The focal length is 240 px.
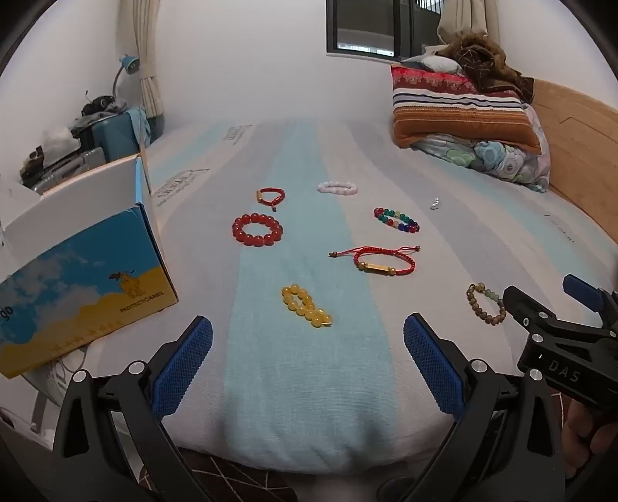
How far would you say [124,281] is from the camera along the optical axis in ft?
0.569

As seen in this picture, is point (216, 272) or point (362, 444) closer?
point (362, 444)

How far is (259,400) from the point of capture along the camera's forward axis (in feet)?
0.519

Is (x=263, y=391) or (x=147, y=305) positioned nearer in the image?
(x=263, y=391)

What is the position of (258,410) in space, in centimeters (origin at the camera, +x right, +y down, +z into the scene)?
(-3.7, 12.0, 15.1)

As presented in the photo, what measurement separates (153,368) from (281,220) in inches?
12.09

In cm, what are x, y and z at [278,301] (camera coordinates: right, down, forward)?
(-2.9, 4.8, 23.7)

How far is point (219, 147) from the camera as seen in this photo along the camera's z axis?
0.824 metres

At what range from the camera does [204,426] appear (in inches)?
5.31

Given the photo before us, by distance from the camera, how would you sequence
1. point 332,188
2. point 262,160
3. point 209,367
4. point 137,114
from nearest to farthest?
point 209,367 → point 332,188 → point 262,160 → point 137,114

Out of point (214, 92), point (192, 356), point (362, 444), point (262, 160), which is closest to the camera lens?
point (192, 356)

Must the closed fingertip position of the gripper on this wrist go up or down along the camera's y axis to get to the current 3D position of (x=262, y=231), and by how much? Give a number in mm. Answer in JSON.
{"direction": "up", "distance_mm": 66}

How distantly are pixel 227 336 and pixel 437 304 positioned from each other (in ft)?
0.719

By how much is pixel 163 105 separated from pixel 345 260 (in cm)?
145.2

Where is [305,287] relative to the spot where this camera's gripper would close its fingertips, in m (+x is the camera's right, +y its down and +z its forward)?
(-0.001, 0.001, 0.121)

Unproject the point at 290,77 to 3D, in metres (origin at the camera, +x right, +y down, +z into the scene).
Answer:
(-0.091, -0.944, 1.015)

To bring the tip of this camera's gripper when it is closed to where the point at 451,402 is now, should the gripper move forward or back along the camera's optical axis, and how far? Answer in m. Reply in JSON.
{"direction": "back", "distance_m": 0.074}

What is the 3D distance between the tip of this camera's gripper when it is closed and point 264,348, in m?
0.089

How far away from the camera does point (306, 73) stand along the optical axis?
1004 mm

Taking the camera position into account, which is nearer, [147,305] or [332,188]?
[147,305]

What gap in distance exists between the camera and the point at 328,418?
148 mm

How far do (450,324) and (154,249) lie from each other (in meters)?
0.299

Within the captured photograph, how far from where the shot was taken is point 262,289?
248 millimetres

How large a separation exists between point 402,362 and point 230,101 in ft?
4.543

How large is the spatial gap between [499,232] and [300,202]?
1.309ft

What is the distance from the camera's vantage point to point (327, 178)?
1.718ft

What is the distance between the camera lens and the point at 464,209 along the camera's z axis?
41.9cm
